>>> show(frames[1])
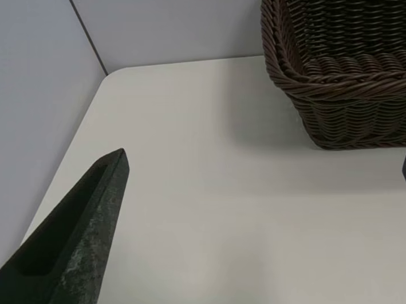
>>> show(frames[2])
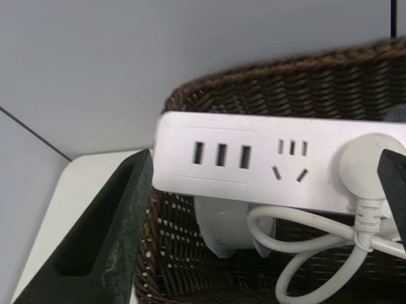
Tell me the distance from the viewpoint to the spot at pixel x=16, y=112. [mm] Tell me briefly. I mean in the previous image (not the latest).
The spot at pixel x=16, y=112 sits about 349 millimetres away.

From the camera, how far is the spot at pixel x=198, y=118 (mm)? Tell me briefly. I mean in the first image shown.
Depth: 397 millimetres.

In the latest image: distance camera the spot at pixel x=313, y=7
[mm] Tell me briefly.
Looks like 252 millimetres.

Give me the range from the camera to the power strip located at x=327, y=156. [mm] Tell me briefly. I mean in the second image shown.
190 millimetres, roughly.

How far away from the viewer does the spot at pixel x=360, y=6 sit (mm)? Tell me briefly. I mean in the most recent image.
Close to 245 millimetres.

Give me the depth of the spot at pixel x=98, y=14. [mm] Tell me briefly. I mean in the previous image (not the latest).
Depth: 450 millimetres.

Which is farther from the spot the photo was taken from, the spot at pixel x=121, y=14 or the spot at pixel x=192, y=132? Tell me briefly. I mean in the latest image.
It would be the spot at pixel x=121, y=14.

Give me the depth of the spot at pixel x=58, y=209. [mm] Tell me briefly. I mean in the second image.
About 460 millimetres from the camera.

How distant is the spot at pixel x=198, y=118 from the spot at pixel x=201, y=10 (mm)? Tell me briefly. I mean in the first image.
129 millimetres or so.

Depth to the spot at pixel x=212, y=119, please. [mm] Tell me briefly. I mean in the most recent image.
Its depth is about 213 millimetres.

